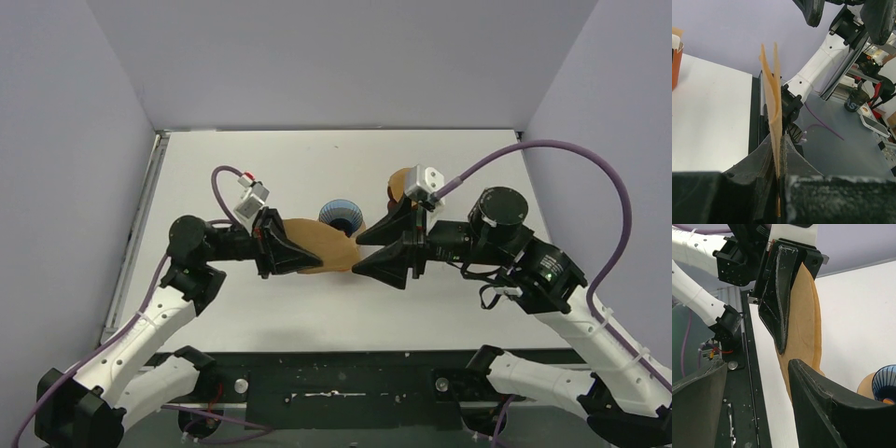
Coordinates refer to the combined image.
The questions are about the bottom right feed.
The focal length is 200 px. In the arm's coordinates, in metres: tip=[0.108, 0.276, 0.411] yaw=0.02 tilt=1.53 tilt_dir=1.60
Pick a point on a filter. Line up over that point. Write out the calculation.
Filter: at (803, 317)
Where the gripper would land: (787, 447)
Offset right in the picture ≈ 0.041 m
Offset up in the picture ≈ 0.061 m
Picture right, in the arm's axes = (cos(yaw), sin(yaw)) = (cos(0.02), sin(0.02)) = (1.000, 0.020)
Picture up, in the arm's axes = (-sin(yaw), cos(yaw)) = (-0.020, 1.000)
Move = offset right * picture right + offset up * picture up = 0.041 * (1.000, 0.020) + 0.061 * (-0.020, 1.000) = (0.040, 0.062) m
New position = tip + move = (0.108, 0.276) + (0.040, 0.062) = (0.148, 0.338) m
Distance to move = sqrt(0.040^2 + 0.062^2) = 0.074 m
Lined up before the move (within 0.02 m)? 0.074 >= 0.02, so no
